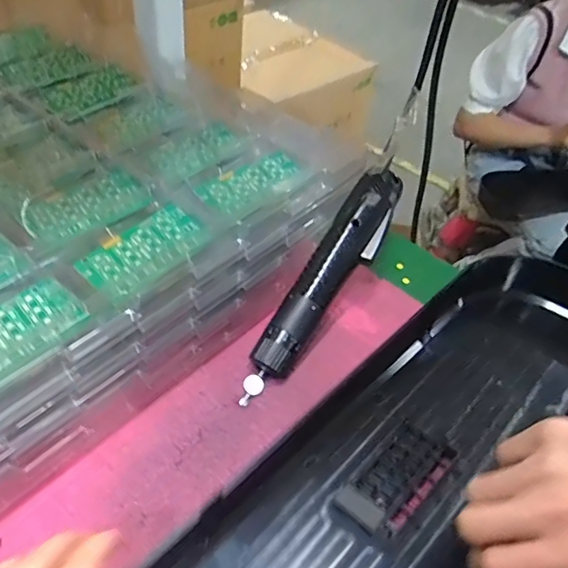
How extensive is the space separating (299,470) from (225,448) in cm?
5.7

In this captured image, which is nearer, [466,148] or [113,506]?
[113,506]

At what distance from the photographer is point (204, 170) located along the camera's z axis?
46.3 centimetres

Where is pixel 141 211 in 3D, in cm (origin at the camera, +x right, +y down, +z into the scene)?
(-11.4, -5.7, 42.3)

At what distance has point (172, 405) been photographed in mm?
386

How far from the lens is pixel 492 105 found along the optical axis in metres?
1.393

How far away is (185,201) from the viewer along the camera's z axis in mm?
424

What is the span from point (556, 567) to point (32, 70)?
606 millimetres

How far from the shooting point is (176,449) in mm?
363

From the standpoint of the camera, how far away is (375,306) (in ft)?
1.568

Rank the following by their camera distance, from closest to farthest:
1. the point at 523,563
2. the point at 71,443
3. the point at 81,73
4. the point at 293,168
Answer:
the point at 523,563, the point at 71,443, the point at 293,168, the point at 81,73

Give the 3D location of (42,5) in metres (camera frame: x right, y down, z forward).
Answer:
(-0.417, -0.474, 0.935)

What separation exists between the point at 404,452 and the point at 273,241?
0.189 m

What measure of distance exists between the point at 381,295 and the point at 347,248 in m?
0.083

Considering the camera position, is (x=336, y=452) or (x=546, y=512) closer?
(x=546, y=512)

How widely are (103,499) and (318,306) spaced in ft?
0.681

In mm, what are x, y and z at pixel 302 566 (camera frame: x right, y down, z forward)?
(11, 168, 301)

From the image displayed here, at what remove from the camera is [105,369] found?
0.339m

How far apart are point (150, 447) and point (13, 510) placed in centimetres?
9.3

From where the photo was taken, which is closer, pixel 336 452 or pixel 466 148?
pixel 336 452

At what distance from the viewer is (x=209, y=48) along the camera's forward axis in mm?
1331

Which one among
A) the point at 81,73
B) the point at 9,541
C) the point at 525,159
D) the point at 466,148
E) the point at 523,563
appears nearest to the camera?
the point at 523,563

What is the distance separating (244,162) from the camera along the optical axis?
18.65 inches
